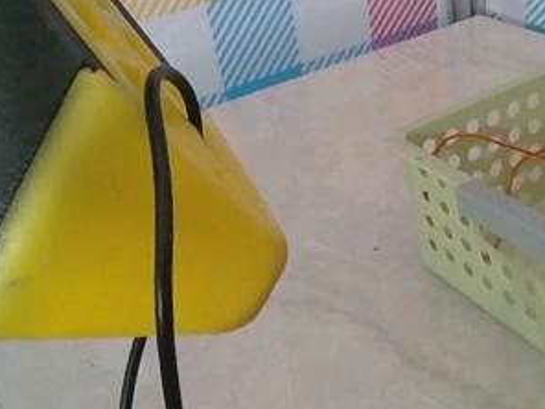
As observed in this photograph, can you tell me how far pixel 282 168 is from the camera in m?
0.538

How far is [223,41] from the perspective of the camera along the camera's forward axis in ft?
2.329

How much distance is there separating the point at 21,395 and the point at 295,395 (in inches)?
5.75

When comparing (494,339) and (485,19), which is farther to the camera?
(485,19)

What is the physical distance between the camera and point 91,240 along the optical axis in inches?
3.25

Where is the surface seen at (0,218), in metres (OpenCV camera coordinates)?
(-0.030, 0.002, 0.081)

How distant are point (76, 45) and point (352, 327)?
0.313 meters

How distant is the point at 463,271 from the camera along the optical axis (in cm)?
36.7

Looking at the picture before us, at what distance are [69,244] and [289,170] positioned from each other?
1.490ft

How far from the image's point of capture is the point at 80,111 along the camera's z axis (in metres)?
0.079

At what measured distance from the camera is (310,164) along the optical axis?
0.537m

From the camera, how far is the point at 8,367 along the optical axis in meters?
0.397

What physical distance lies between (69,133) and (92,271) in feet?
0.053

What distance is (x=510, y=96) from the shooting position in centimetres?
39.6

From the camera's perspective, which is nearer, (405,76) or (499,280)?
(499,280)

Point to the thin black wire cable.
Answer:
[164, 271]

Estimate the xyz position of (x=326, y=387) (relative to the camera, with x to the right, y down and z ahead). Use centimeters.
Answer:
(2.6, 8.7, 34.1)

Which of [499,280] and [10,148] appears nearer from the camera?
[10,148]
